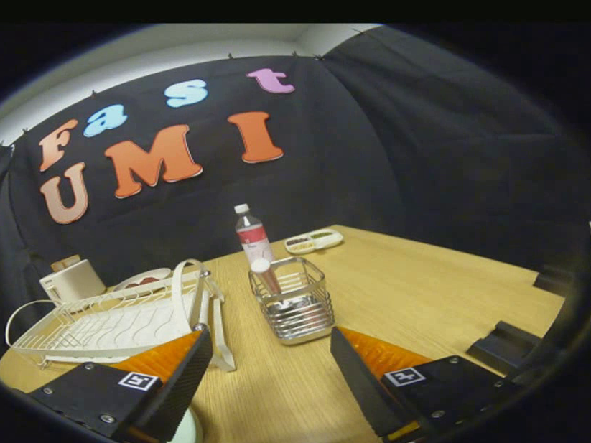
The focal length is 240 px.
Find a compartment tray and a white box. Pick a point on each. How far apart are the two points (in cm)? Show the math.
Compartment tray: pixel (314, 240), depth: about 62.3 cm
White box: pixel (73, 281), depth: about 53.5 cm
Offset in the image plane: about 71.8 cm
Depth offset = 62.3 - 53.5 = 8.8 cm
Total distance = sqrt(offset in the image plane^2 + depth offset^2) = sqrt(71.8^2 + 8.8^2) = 72.3 cm
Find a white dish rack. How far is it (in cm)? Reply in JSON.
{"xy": [113, 323], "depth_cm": 41.8}
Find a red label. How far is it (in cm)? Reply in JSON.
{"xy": [252, 235], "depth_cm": 50.1}
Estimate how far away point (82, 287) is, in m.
0.57
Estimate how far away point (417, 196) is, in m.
0.75
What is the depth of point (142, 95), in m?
0.64
